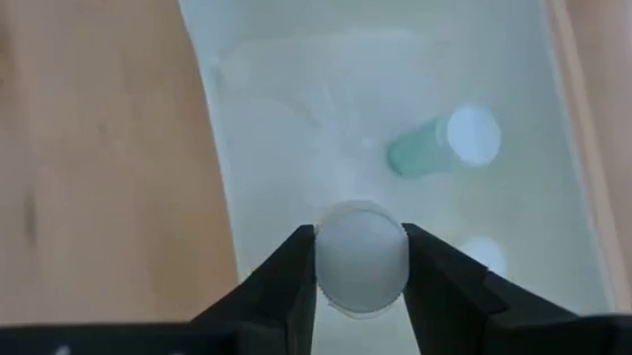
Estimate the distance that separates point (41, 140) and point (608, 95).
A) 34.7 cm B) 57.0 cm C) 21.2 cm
A) 34.7 cm

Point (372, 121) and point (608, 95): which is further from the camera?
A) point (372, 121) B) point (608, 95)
B) point (608, 95)

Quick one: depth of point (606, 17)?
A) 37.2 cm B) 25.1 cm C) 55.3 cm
B) 25.1 cm

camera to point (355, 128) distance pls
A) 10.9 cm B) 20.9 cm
B) 20.9 cm

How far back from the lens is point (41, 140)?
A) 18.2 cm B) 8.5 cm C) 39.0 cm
A) 18.2 cm

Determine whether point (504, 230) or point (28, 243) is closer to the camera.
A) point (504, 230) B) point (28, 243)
B) point (28, 243)

